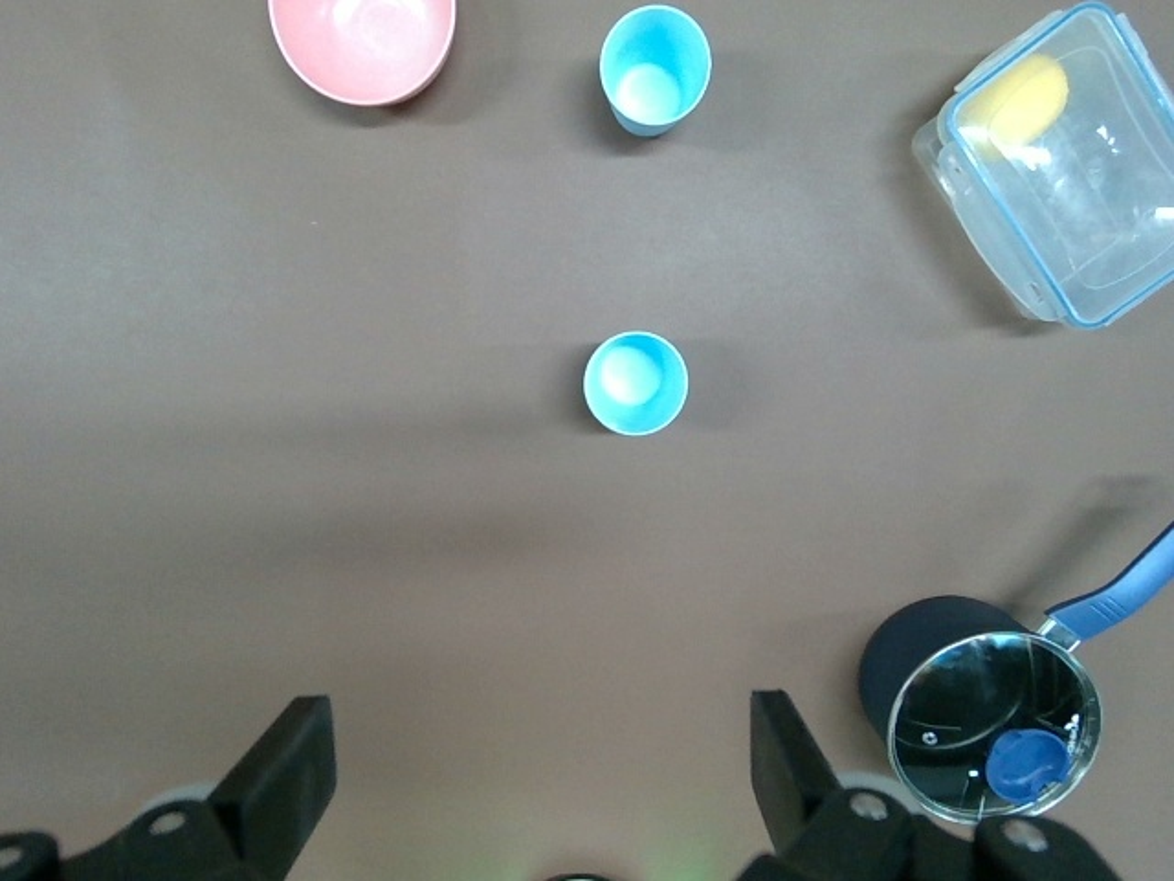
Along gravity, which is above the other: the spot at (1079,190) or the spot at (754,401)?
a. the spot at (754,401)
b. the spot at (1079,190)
b
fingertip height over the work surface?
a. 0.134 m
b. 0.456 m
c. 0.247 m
b
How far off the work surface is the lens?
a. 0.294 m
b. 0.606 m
b
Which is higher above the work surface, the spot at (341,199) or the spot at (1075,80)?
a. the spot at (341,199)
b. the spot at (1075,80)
b
